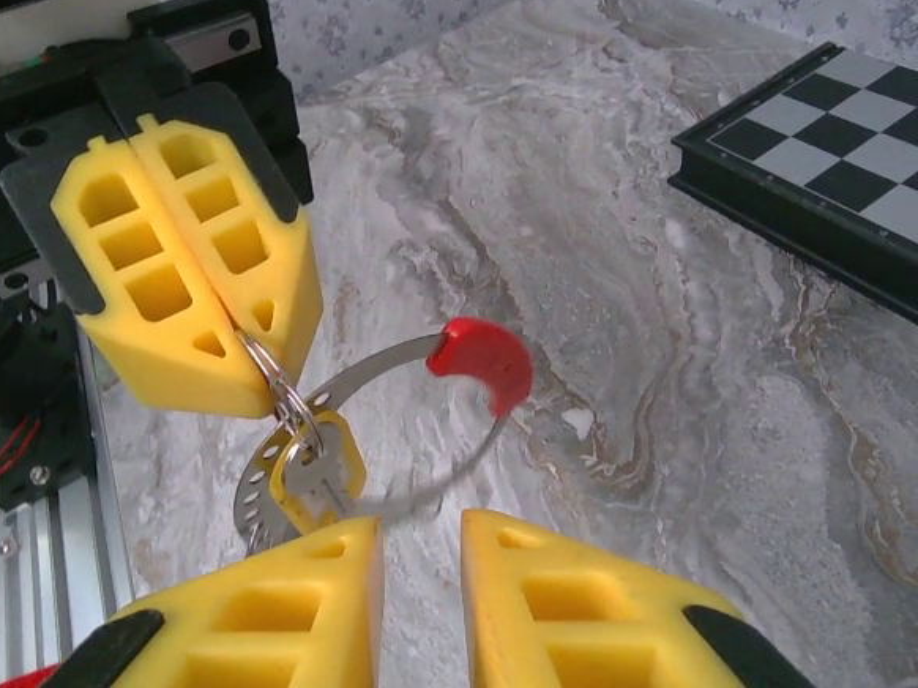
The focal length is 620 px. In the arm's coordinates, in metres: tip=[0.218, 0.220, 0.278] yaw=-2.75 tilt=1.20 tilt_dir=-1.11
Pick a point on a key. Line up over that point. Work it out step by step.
Key: at (343, 459)
Where the gripper would land: below the picture
Error right in the picture ~ -0.023 m
Error up in the picture ~ 0.033 m
Picture right, in the arm's axes = (cos(yaw), sin(yaw)) = (cos(-2.75), sin(-2.75)) = (-0.924, -0.382)
Picture up, in the arm's axes = (-sin(yaw), cos(yaw)) = (0.382, -0.924)
Move = error right * picture right + error up * picture up = -0.023 * (-0.924, -0.382) + 0.033 * (0.382, -0.924) = (0.034, -0.022) m
Target = tip + move = (0.218, 0.220) + (0.034, -0.022) = (0.252, 0.198) m
Distance to move = sqrt(0.034**2 + (-0.022)**2) = 0.040 m
Already lined up (within 0.02 m)? 0.040 >= 0.02, so no
